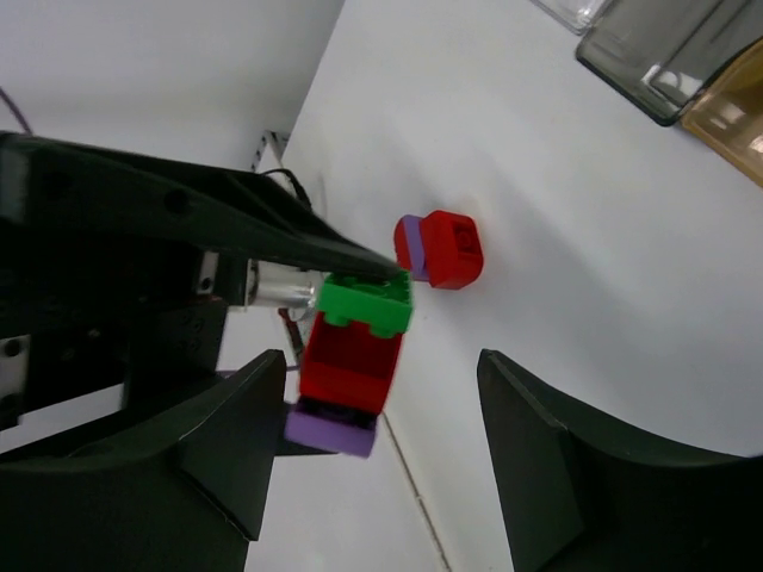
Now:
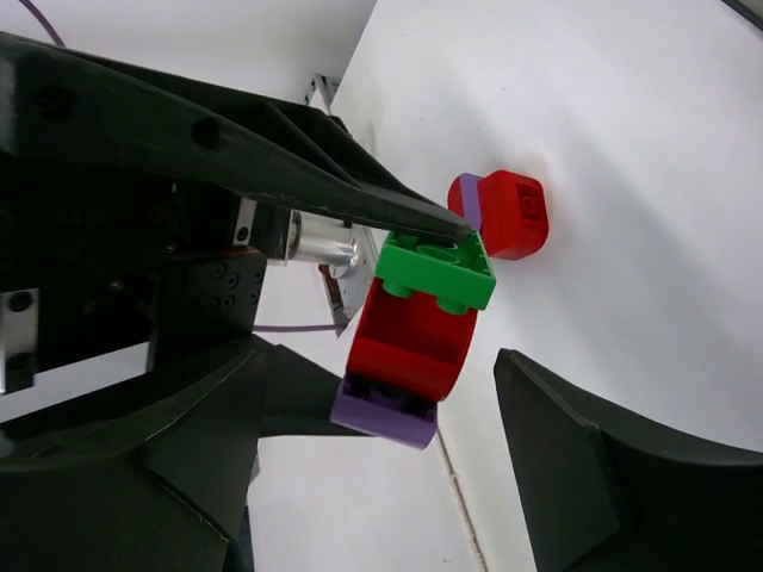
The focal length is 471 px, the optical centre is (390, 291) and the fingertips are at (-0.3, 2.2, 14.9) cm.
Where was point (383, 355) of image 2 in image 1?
[328, 377]
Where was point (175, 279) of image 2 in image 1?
[147, 325]
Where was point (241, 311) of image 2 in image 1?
[206, 353]
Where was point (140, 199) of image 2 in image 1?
[120, 253]
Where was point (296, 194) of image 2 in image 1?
[251, 247]
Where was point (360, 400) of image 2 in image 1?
[311, 417]
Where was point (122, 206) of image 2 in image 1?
[104, 260]
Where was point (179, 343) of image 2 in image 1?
[150, 384]
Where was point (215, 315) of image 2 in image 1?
[182, 357]
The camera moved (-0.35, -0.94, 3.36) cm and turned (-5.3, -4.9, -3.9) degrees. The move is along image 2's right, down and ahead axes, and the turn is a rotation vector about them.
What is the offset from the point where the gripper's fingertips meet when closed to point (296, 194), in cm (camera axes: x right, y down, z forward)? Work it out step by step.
Same point in image 1: (251, 247)
Lens distortion: small
Corrected for the turn = (251, 247) rotated by (5.3, 4.9, 3.9) degrees = (297, 196)
Disparity in y = 196 - 194 = 2 px, too small to triangulate
Estimated depth ≈ 13.0 cm
Right of the camera = (x - centre x) · depth / focal length = (296 - 390) · 13.0 / 471 = -2.6 cm
Down from the camera = (y - centre y) · depth / focal length = (194 - 291) · 13.0 / 471 = -2.7 cm
From the fingertips = (right, down, depth) - fingertips = (-2.6, -2.7, 13.0) - (-0.3, 2.2, 14.9) = (-2.3, -4.9, -1.9) cm
Between the fingers? no
